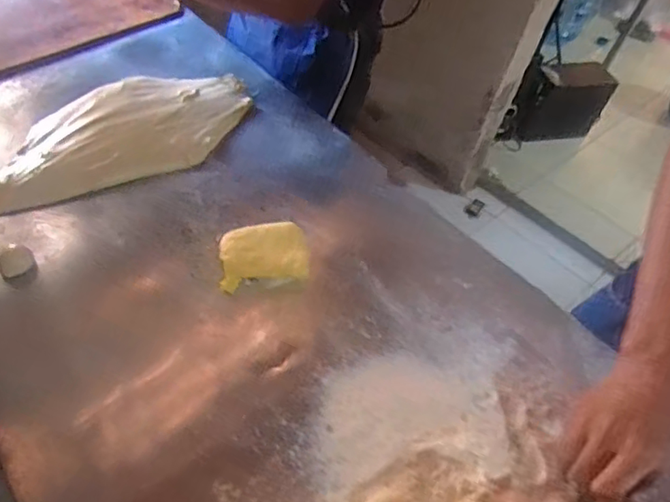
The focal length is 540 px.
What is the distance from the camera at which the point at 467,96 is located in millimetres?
1934

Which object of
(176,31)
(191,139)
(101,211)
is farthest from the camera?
(176,31)

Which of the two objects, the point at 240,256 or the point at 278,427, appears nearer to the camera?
the point at 278,427

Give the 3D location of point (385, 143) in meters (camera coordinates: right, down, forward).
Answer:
(0.189, -0.426, 2.201)

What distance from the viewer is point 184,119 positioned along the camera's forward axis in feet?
2.664

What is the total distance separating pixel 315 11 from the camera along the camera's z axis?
0.913 meters

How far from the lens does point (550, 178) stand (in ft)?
7.501

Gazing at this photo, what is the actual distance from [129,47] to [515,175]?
5.588 feet

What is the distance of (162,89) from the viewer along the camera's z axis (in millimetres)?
855

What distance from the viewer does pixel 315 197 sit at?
81.2 centimetres

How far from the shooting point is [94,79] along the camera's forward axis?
0.887 meters

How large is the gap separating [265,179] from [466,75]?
4.353ft

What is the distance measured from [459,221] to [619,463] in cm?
160.9

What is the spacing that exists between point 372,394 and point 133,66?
706 mm

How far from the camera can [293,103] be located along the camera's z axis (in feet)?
3.008

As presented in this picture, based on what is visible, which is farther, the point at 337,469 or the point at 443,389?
the point at 443,389

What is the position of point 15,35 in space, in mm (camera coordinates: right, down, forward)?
(-545, -370, 863)

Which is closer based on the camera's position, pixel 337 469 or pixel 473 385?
pixel 337 469

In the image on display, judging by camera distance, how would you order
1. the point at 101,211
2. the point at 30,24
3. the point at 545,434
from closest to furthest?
the point at 545,434 < the point at 101,211 < the point at 30,24

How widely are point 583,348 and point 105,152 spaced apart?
670 millimetres

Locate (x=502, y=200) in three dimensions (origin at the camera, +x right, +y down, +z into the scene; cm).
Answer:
(63.9, -19.7, 222.3)

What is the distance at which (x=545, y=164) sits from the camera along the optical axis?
2.315 m

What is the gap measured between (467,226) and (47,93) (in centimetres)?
154.9
